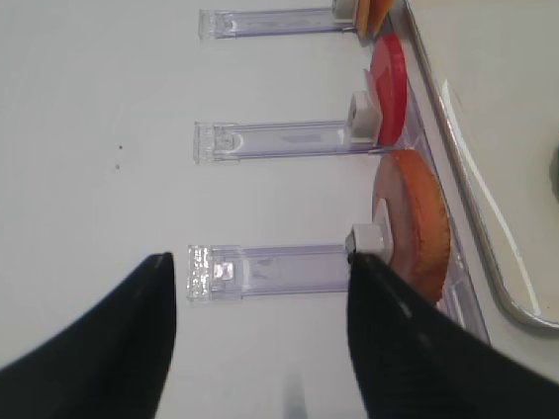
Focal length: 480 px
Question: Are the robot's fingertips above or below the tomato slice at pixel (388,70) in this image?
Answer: below

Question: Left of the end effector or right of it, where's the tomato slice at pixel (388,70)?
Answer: right

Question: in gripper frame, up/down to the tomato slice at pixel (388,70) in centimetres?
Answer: 0.4 centimetres up

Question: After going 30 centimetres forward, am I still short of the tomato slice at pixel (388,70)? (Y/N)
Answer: N

